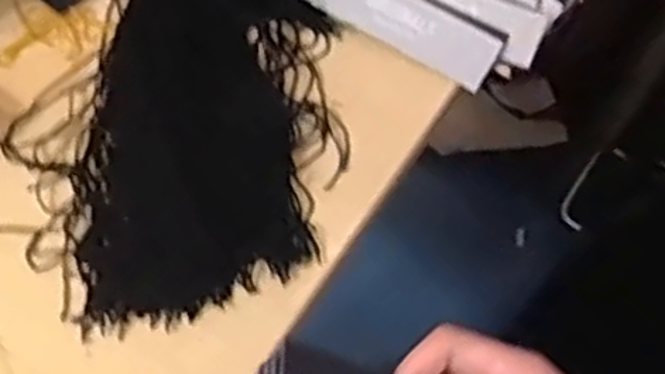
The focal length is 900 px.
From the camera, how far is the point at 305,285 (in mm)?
457

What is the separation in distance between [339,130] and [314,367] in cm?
16.5

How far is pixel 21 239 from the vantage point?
456 mm

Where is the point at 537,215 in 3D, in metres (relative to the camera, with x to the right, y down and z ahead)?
(0.283, 0.041, 1.283)

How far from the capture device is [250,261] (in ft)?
1.496

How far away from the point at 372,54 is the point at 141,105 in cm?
13.8

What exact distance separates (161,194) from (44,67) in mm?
115

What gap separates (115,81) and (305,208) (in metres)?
0.129

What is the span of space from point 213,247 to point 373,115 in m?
0.122

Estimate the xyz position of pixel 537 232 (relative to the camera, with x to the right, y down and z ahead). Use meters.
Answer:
(0.283, 0.064, 1.280)

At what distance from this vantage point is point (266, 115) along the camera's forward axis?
1.618 ft

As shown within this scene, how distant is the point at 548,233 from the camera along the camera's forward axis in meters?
1.283

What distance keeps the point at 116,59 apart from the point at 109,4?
0.047 metres

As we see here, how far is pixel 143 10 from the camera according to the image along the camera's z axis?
51.0cm

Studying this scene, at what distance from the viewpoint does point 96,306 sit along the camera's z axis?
0.440 metres

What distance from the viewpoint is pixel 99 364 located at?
42.9cm

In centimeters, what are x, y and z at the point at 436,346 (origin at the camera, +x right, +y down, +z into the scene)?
(4.7, 7.3, 41.1)

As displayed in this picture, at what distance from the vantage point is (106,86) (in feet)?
1.632
